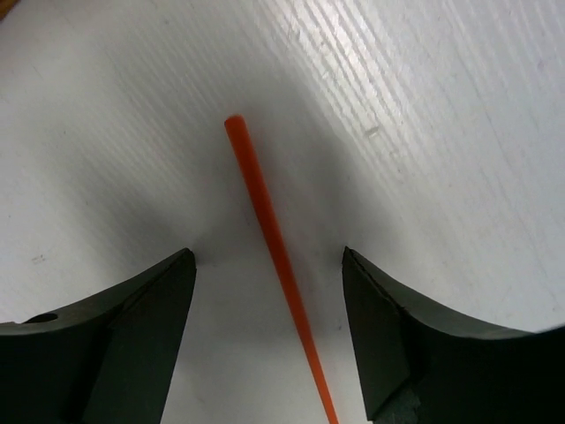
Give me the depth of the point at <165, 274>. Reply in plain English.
Along the camera's viewing axis, the point at <165, 274> is 11.1 centimeters out.
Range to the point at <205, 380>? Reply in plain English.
The distance between the lens and the point at <205, 380> is 17.4 centimeters.
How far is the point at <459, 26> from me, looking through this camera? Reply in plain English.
The point at <459, 26> is at a depth of 11.8 centimeters.
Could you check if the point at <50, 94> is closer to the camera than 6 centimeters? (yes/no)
no
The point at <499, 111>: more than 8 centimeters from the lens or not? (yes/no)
yes
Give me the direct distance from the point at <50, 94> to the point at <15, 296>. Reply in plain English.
In the real scene, the point at <50, 94> and the point at <15, 296> are separated by 9.5 centimeters, point to point.
